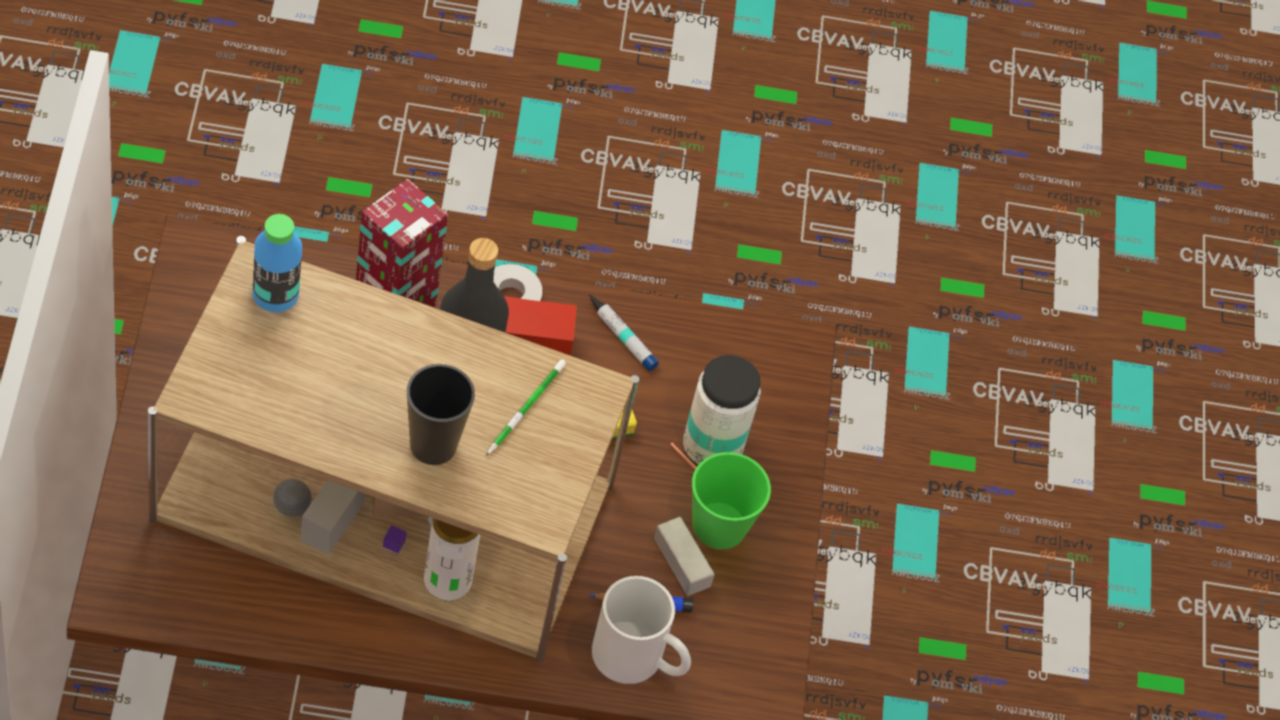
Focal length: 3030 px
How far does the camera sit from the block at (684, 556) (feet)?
11.1ft
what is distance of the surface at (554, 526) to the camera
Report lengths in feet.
10.3ft
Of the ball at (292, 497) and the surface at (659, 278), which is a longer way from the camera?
The surface at (659, 278)
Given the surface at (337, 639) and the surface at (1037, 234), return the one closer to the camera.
The surface at (337, 639)
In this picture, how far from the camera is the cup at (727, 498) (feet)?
11.3ft
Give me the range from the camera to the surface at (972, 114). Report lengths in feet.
15.1ft
